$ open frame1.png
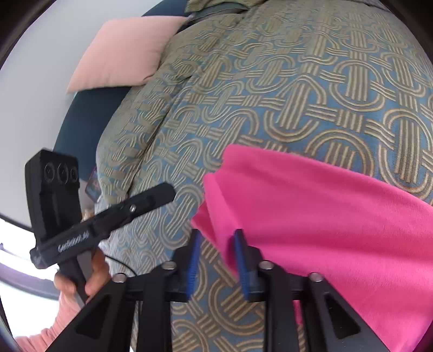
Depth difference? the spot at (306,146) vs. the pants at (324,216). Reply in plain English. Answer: 1.2 in more distance.
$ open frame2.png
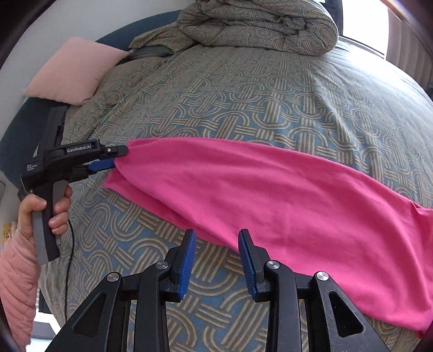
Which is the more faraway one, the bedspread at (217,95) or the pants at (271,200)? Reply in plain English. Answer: That would be the bedspread.
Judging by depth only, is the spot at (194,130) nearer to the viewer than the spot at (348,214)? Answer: nope
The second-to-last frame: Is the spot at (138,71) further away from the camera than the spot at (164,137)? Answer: yep
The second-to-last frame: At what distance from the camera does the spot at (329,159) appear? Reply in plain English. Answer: Looks like 4.2 in.
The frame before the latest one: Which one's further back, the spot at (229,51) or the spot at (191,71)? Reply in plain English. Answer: The spot at (191,71) is further away.
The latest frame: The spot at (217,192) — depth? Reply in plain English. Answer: Close to 7.4 in.
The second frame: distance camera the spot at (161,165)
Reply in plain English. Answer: Maybe 8.9 in.
